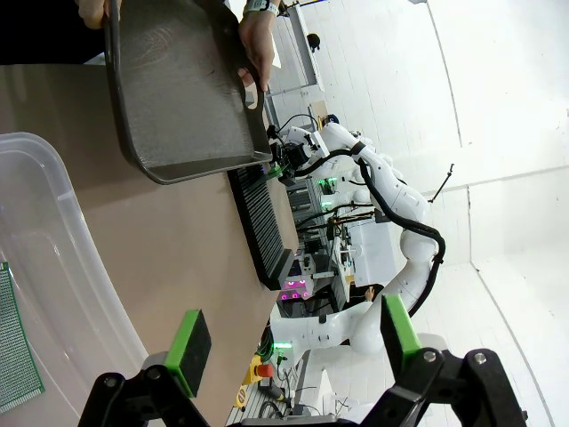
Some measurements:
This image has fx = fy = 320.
- What's the as-the-crow-flies distance from the point at (519, 343) to the point at (431, 110), in feet?
- 10.1ft
- Is the point at (107, 178) further away from the camera than the point at (519, 343)?
- no
- Figure out the depth difference between the point at (431, 110) and the closer point at (334, 245)
Answer in feet.
- 3.6ft
- In this photo, does the point at (62, 76) lie less than 2ft from the point the shot was taken from?
- yes
- Which one is less deep in the scene, the point at (544, 185) or the point at (308, 246)?
- the point at (308, 246)
- How far off is the point at (107, 178) from the point at (334, 245), in feet?
- 8.0ft
